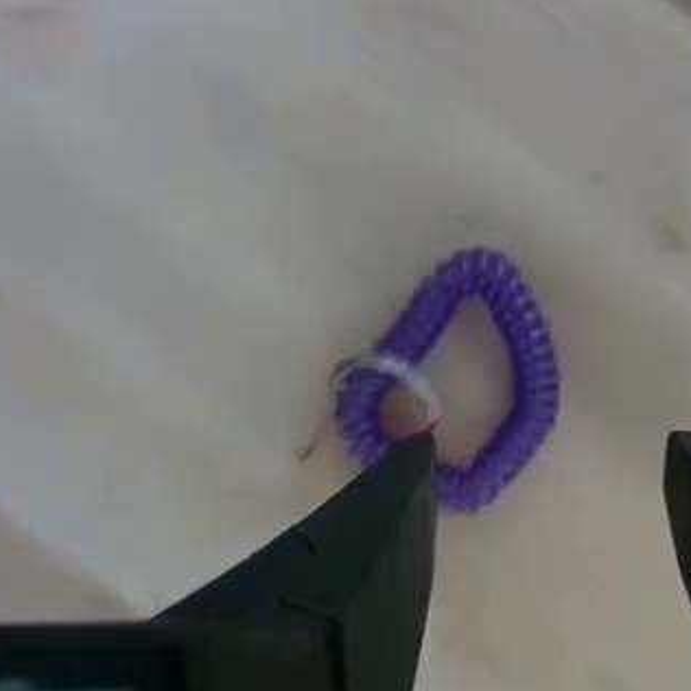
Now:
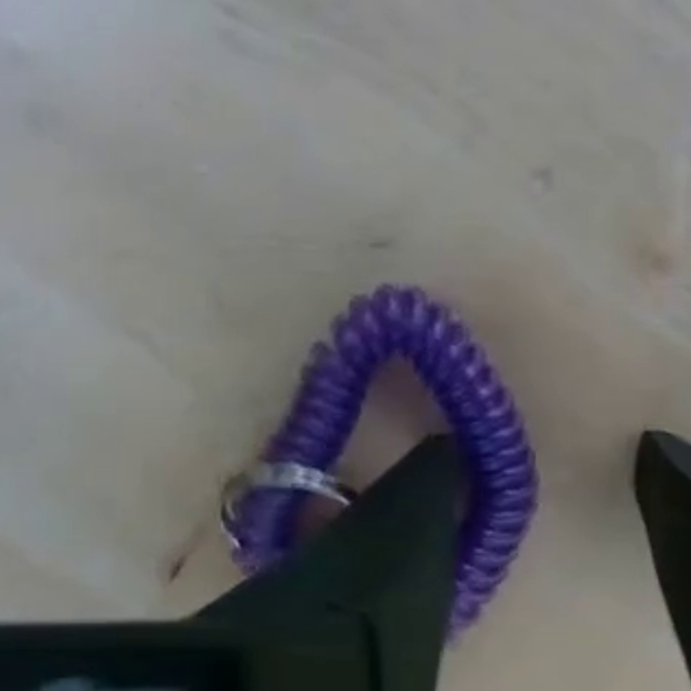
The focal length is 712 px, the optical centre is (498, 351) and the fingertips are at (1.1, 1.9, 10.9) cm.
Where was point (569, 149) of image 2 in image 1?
[611, 159]
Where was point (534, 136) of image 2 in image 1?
[585, 148]
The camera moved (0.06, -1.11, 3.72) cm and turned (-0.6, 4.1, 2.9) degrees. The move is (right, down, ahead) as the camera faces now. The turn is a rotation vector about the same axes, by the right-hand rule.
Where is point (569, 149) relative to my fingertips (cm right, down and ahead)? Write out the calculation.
Match in image 1: (611, 159)
Lens distortion: small, but the shift is too small to rely on once the turn is undone
Estimated depth ≈ 9.4 cm
Right of the camera = (x - centre x) · depth / focal length = (569 - 498) · 9.4 / 712 = 0.9 cm
Down from the camera = (y - centre y) · depth / focal length = (149 - 351) · 9.4 / 712 = -2.7 cm
Offset = (right, down, depth) - fingertips = (0.9, -2.7, 9.4) - (1.1, 1.9, 10.9) = (-0.2, -4.6, -1.5) cm
Is that point where the fingertips would close? no
